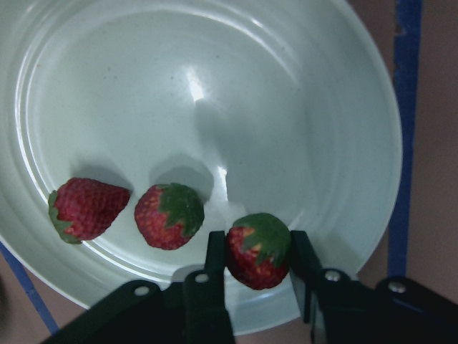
The small red strawberry at 84,206 - up or down from the gripper axis in the wrist image? -> up
how do i move the hand so it points straight at the plate at 256,104, left/right and up/down
Answer in cm. Just the number. Positive means right and down. -> (-0.2, -6.9)
is the small red strawberry at 84,206 on the gripper's right side
(Y/N) -> N
